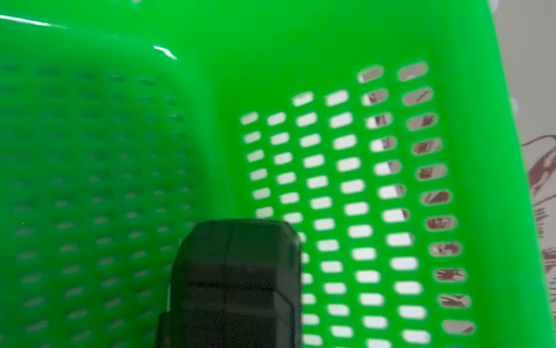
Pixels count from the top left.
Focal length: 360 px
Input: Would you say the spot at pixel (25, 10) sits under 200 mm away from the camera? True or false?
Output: True
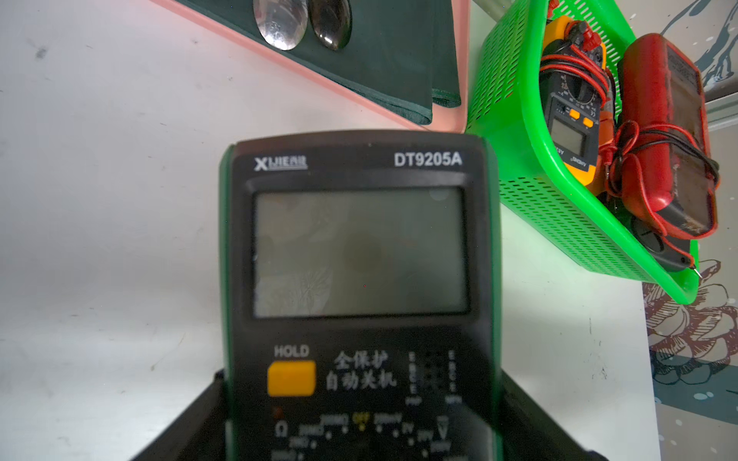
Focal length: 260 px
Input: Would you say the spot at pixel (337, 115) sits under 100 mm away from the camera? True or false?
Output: False
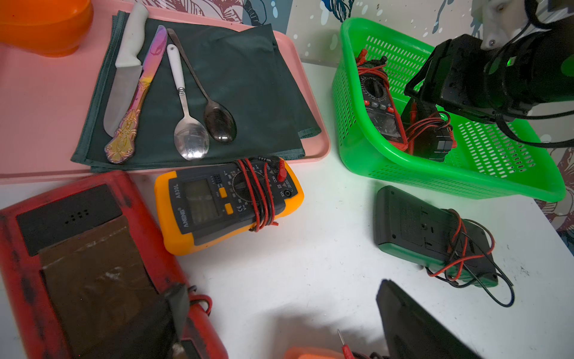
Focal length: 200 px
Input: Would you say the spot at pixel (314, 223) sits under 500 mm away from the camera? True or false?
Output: True
